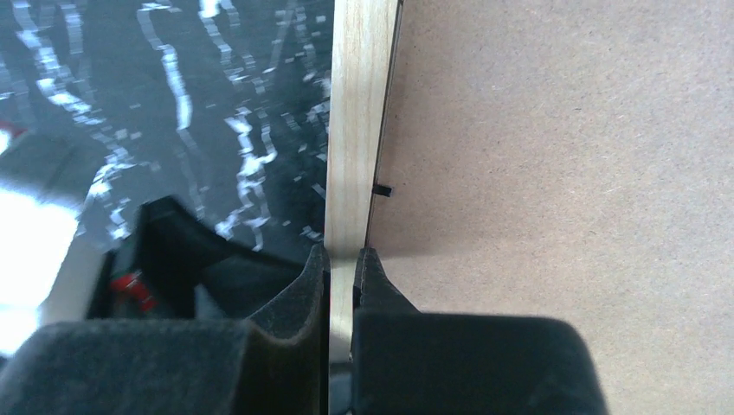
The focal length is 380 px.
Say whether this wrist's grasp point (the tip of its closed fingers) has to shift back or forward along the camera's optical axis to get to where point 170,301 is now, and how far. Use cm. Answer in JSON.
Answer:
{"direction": "forward", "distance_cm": 2.1}

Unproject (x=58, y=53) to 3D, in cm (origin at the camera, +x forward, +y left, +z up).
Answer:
(21.8, 18.2, 9.3)

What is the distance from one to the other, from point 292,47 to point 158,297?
129 mm

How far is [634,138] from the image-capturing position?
5.96 inches

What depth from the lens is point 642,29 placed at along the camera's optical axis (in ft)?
0.430

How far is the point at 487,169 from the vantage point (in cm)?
16.6

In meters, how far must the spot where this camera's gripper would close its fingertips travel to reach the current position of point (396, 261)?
0.053

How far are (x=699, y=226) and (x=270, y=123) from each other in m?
0.215

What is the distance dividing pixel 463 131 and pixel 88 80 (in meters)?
0.224

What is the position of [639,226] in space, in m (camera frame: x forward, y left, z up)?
(0.172, -0.126, -0.007)

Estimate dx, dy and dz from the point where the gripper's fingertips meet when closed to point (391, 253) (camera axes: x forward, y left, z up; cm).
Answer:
(4.5, -2.0, -0.4)

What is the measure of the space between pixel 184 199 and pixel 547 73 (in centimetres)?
23.7

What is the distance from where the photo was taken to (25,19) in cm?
20.9

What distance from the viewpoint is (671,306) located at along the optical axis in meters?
0.194

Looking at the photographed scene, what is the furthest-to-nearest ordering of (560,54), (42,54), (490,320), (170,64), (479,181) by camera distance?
(42,54) → (170,64) → (479,181) → (560,54) → (490,320)

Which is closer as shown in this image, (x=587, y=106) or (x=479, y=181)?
(x=587, y=106)

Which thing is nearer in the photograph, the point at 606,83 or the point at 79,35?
the point at 606,83

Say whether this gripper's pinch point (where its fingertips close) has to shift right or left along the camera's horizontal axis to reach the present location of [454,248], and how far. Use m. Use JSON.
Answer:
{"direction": "right", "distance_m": 0.052}

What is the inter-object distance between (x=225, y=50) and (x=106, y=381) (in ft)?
0.625

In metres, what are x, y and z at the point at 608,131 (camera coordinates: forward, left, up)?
(0.152, -0.098, 0.032)

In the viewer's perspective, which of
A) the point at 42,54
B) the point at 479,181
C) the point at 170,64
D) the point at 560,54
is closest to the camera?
the point at 560,54

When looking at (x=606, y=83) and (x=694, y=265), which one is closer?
(x=606, y=83)

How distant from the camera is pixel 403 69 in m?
0.148

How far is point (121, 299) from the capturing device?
5.78 inches

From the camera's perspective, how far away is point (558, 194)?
6.65 inches

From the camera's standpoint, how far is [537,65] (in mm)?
142

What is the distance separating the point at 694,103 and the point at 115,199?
1.159 feet
